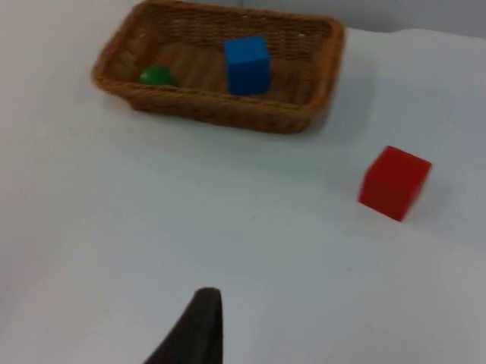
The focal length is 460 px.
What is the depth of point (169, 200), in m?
0.501
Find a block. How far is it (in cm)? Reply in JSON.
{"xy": [396, 177], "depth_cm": 44.6}
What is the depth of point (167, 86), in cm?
53.3
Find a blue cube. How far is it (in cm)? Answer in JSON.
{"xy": [247, 56], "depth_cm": 55.2}
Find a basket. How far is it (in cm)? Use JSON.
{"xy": [179, 36], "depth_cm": 66.5}
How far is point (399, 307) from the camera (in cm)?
41.0
